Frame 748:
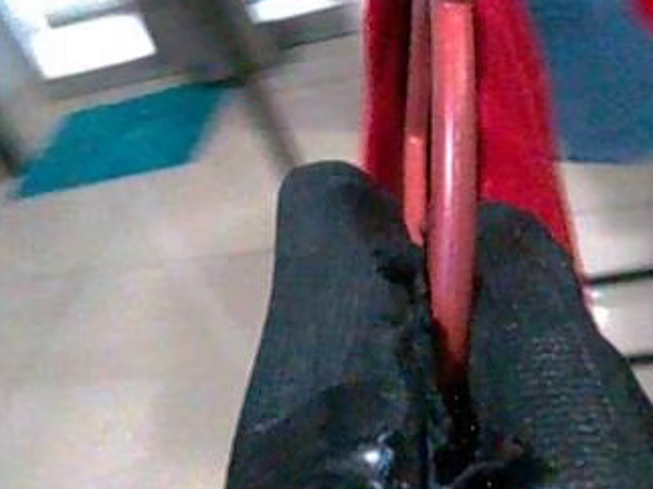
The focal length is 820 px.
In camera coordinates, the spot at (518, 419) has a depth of 6.1 centimeters.
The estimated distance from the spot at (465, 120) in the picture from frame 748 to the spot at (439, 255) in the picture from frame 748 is 1.4 centimeters.
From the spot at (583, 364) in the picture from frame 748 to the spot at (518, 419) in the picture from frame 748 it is 0.7 centimeters.
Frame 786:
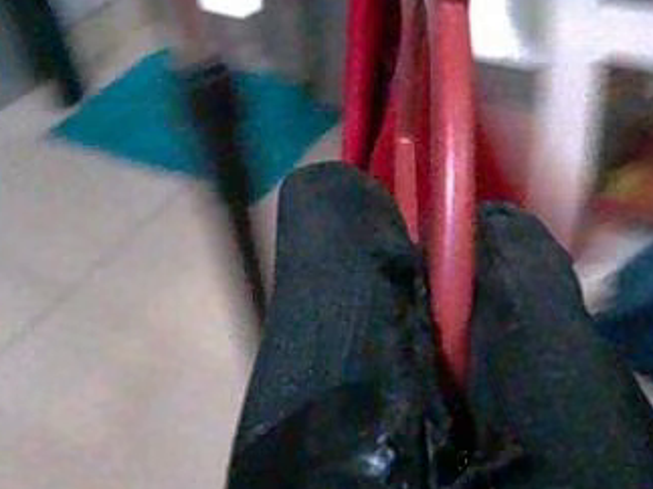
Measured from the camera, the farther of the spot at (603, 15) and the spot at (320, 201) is the spot at (603, 15).
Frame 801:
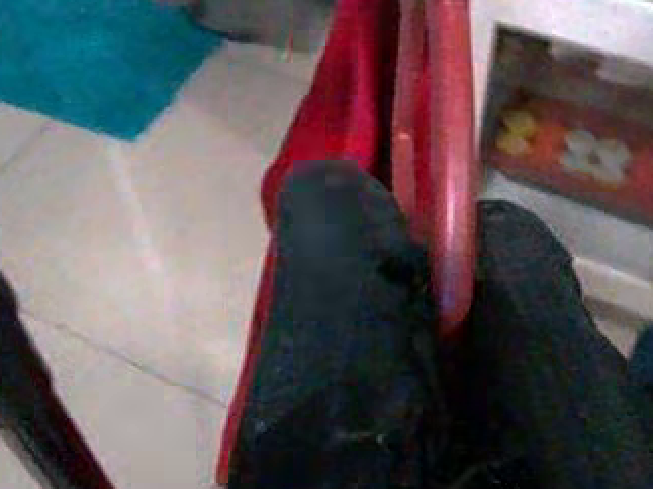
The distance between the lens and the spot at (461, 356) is 7.0 centimeters.
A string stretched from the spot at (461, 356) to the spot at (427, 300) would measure 0.6 centimeters.
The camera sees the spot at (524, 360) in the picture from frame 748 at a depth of 6.4 centimeters.
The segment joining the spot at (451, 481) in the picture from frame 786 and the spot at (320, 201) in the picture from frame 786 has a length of 3.0 centimeters.
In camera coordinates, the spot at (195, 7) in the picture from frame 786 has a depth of 30.7 centimeters.
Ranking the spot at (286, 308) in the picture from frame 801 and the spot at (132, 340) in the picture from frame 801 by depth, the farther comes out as the spot at (132, 340) in the picture from frame 801.
